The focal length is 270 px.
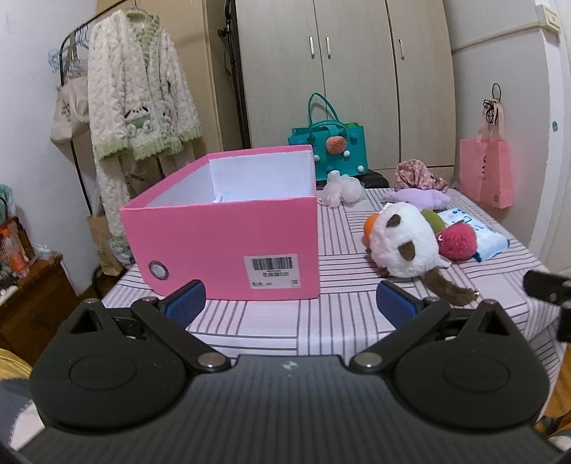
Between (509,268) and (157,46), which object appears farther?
(157,46)

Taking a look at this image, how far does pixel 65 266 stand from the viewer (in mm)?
998

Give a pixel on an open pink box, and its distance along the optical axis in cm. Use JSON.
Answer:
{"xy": [227, 245], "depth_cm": 23.5}

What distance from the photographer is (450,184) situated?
1.226 m

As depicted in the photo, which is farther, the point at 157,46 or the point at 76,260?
the point at 76,260

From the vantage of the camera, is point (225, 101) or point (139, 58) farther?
point (225, 101)

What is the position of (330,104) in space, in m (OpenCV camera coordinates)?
(0.181, -0.490, 1.039)

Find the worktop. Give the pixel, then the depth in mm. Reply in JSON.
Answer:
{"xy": [321, 321], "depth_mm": 229}

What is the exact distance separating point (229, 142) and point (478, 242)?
48.28 inches

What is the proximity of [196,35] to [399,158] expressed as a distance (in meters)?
1.152

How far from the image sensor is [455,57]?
97.2cm

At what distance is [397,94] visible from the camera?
104.7 cm

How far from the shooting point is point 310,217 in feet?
0.718

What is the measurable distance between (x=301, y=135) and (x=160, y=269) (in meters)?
0.798

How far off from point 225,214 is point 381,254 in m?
0.160

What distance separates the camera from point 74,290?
104.2 centimetres

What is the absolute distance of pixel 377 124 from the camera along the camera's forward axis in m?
1.107

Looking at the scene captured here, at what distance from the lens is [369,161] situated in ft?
3.868

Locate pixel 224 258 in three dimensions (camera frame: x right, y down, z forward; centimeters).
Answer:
(-5.8, 3.5, 24.2)
